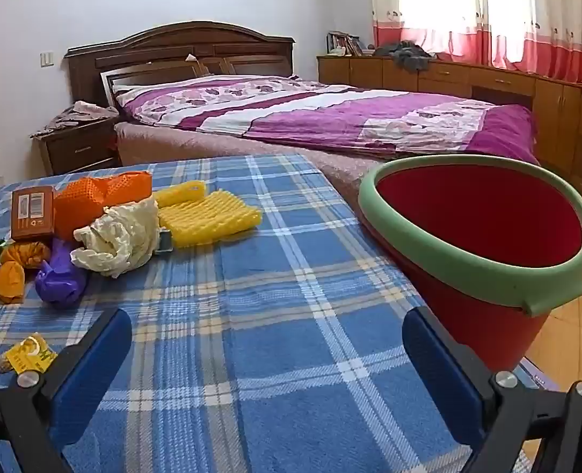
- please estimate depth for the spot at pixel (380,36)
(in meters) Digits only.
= 2.963
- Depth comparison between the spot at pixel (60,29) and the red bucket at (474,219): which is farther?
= spot at pixel (60,29)
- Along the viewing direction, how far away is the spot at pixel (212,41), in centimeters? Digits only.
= 220.4
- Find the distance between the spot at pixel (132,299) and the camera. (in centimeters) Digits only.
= 20.1
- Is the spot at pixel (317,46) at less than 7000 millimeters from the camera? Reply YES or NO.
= YES
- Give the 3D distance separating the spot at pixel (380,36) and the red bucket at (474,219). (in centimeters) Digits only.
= 340.5
